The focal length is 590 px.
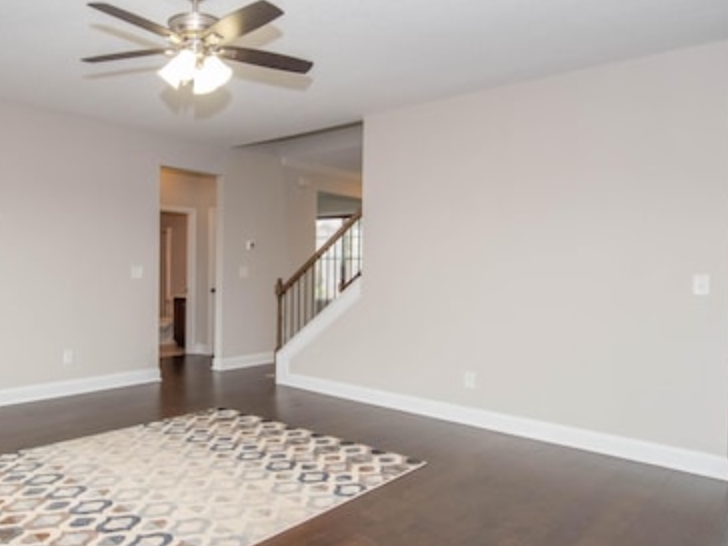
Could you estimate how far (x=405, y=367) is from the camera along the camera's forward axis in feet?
18.4

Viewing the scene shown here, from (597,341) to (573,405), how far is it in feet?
1.71

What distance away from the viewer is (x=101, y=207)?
5679 mm

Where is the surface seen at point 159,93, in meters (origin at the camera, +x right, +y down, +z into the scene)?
(-1.76, -1.54, 4.79)

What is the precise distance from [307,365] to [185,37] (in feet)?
13.5

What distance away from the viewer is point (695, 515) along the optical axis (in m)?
3.63

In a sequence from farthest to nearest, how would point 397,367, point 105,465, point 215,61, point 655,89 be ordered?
point 397,367, point 655,89, point 105,465, point 215,61

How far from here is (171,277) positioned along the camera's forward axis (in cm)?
898

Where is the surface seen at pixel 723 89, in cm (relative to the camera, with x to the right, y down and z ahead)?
(224, -119, 423)

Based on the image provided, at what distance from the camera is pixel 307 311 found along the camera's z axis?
25.1ft

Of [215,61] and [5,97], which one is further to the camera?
[5,97]

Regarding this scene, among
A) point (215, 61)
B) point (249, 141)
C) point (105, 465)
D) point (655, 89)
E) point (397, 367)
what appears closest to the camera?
point (215, 61)

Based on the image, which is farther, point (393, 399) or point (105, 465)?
point (393, 399)

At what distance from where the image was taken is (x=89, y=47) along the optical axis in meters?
3.66

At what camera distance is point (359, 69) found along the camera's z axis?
439cm

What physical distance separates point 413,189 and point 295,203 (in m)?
2.99

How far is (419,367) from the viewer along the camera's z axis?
5.52 meters

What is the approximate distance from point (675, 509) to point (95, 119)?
5537mm

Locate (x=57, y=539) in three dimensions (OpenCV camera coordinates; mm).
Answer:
(-1472, 1279, 2652)

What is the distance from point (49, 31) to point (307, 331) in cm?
383

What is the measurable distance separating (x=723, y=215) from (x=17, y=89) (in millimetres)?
5298

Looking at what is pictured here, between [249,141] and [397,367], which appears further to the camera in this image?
[249,141]

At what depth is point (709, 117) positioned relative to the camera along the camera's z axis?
4.28 metres
